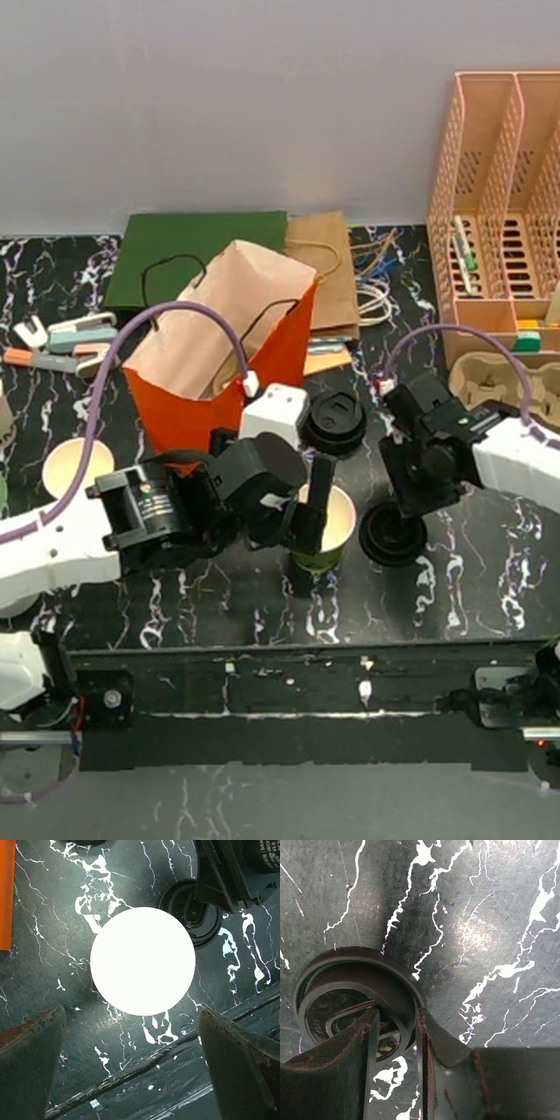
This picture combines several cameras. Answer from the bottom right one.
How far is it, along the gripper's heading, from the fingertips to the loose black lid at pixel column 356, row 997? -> Roughly 6 millimeters ahead of the tips.
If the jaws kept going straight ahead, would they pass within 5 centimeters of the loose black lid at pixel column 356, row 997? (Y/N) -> Y.
